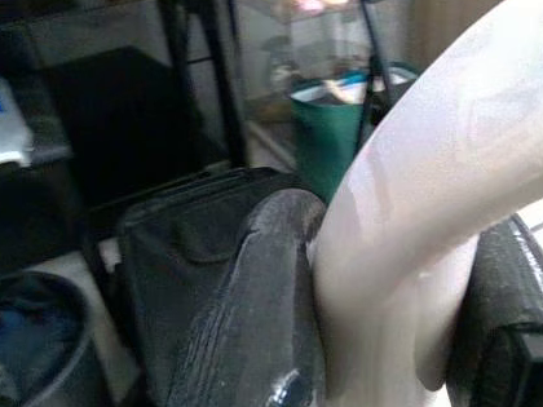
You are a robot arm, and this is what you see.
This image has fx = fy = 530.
Range to pixel x=14, y=111, in cm?
77.9 cm
Estimate depth: pixel x=229, y=296. (Unit: cm)
6.3 cm
Is it more than 3 cm from the camera to pixel x=294, y=273? (yes/no)
yes
What's the spatial distance between pixel x=14, y=111 and pixel x=455, y=299, in cm?
82.8 cm
Is pixel x=384, y=393 out past 3 cm from the camera? (yes/no)
yes
Tell me how far into the scene pixel x=479, y=247 sits, measured from the camera. (Unit: cm)
6.8 cm
How far does pixel x=243, y=286 lie from the point of view of this shot, in cm?
6.3 cm
